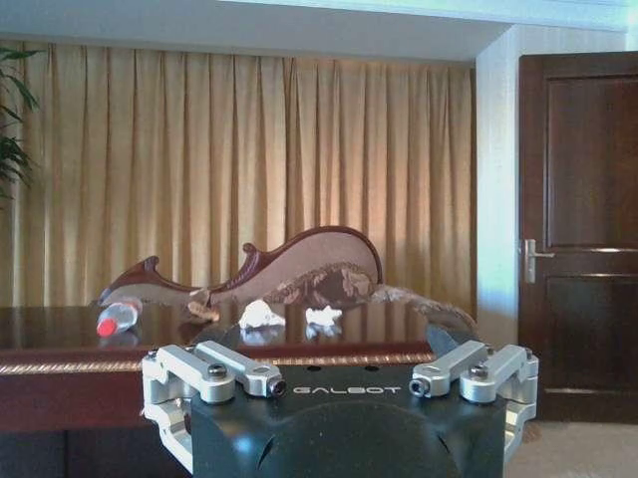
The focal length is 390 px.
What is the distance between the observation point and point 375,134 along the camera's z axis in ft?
9.943

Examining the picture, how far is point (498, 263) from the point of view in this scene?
239.7cm

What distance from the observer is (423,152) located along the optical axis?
3056mm

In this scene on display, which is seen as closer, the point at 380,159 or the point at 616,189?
the point at 616,189

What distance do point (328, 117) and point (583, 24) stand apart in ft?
5.519

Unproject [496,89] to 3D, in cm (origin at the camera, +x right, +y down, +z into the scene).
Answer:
(114.9, -95.8, 243.7)

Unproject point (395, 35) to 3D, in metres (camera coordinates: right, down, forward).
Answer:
(0.509, -1.298, 2.441)

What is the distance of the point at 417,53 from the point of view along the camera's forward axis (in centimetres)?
268.4

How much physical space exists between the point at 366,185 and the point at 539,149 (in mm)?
1229

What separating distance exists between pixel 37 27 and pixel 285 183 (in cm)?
183.2

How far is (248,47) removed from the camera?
2.659 metres

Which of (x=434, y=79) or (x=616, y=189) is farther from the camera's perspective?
(x=434, y=79)

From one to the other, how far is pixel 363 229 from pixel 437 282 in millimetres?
735

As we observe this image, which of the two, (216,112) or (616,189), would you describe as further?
(216,112)

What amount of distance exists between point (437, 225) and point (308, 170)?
3.633 ft

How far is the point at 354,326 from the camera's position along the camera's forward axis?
0.897 metres

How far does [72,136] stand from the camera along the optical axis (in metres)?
2.722

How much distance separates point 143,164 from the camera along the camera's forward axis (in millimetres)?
2786

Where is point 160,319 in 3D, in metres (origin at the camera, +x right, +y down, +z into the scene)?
(-0.378, 0.193, 0.954)

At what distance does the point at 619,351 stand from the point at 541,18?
76.69 inches

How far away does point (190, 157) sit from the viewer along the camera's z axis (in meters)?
2.827
